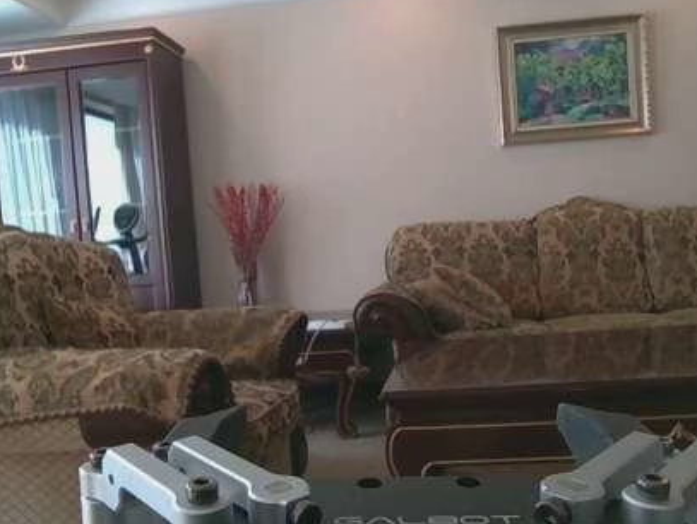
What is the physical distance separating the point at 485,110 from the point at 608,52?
0.69 m

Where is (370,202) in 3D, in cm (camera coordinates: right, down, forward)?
(12.1, -31.9, 363.7)

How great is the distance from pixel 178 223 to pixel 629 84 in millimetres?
2441

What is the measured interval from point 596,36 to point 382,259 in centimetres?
160.0

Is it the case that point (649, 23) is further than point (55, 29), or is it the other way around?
point (55, 29)

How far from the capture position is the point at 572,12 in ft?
11.30

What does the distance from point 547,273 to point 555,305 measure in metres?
0.16

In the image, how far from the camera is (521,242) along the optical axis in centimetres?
326.1

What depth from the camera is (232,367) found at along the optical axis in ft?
7.22

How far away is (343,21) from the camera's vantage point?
3.62 m

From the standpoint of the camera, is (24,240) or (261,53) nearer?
(24,240)

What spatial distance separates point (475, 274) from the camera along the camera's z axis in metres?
3.25

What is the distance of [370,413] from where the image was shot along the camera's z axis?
316.3 centimetres

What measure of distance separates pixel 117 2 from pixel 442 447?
3.26 m

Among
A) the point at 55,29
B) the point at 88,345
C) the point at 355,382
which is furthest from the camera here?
the point at 55,29

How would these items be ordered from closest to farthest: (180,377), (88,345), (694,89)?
(180,377), (88,345), (694,89)

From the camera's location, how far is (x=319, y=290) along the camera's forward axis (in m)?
3.70

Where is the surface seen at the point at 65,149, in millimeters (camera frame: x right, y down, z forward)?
(-1438, -572, 3459)

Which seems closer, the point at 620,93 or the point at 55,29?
the point at 620,93

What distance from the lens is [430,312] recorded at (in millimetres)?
2829

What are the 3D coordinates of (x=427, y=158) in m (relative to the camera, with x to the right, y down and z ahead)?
(0.421, -0.553, 3.582)

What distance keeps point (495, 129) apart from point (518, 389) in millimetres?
2219

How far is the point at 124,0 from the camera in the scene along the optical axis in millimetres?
3791
